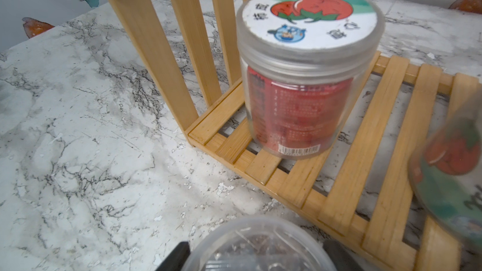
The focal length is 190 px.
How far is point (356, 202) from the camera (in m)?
0.139
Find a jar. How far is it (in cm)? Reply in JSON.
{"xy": [310, 31], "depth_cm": 9.9}
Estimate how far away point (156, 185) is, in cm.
17.8
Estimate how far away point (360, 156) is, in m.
0.159
